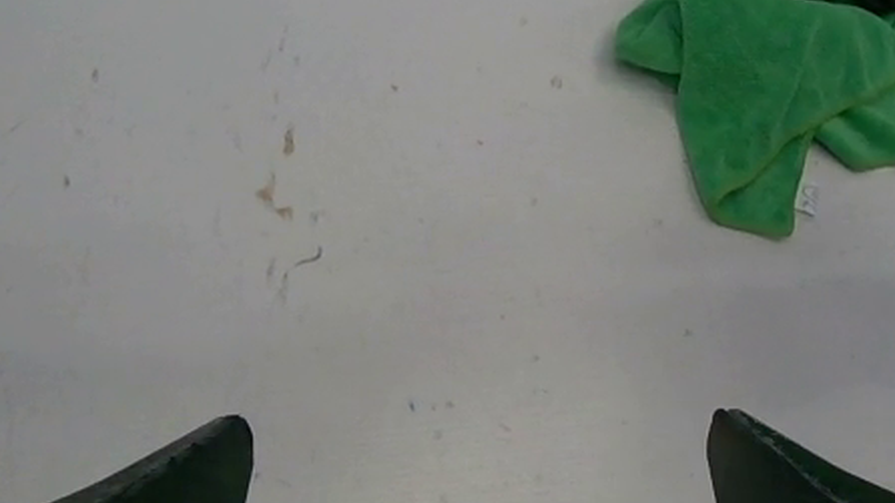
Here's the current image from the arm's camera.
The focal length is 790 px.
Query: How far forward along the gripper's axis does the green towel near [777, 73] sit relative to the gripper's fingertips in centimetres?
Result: 33.1
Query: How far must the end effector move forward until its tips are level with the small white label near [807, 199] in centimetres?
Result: 28.9
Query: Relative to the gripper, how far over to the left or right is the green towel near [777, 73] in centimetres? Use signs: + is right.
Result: 16.3
